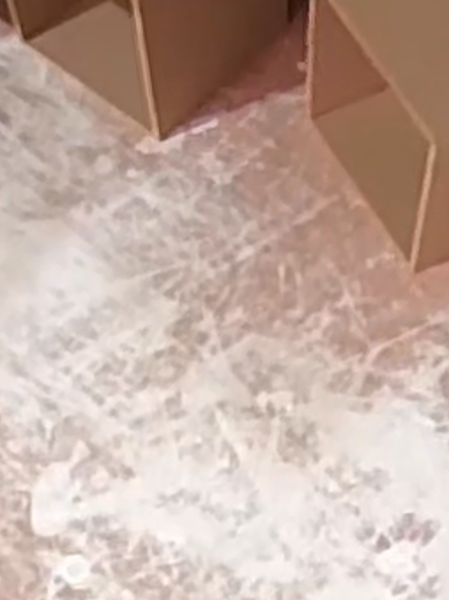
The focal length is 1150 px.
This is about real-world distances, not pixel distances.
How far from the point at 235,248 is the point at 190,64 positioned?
0.10 metres

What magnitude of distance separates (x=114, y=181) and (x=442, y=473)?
0.23 m

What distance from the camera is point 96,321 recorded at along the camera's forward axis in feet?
1.88

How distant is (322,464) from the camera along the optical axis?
53.1 centimetres

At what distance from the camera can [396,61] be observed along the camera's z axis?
1.660ft

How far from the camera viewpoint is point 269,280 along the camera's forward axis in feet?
1.90

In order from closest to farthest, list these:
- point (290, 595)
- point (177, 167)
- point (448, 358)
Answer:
point (290, 595), point (448, 358), point (177, 167)

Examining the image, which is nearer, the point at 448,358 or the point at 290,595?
the point at 290,595

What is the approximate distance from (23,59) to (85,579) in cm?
30.2

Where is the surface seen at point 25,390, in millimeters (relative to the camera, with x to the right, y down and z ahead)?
(-96, 44, 557)

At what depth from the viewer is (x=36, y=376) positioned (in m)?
0.56

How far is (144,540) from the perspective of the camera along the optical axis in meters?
0.52

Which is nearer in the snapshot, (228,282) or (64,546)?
(64,546)

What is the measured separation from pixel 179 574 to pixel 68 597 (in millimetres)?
50

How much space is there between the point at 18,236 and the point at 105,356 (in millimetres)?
86

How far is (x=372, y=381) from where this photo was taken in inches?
21.68

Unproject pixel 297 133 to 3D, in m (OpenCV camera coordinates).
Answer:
(0.040, -0.090, 0.623)

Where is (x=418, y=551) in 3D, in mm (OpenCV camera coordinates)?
(86, 112, 510)

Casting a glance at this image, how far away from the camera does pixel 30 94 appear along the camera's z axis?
643 mm

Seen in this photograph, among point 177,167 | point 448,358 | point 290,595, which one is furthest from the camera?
point 177,167

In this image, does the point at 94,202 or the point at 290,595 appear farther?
the point at 94,202

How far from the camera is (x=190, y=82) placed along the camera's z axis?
610 mm

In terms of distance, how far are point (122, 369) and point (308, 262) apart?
0.357 feet
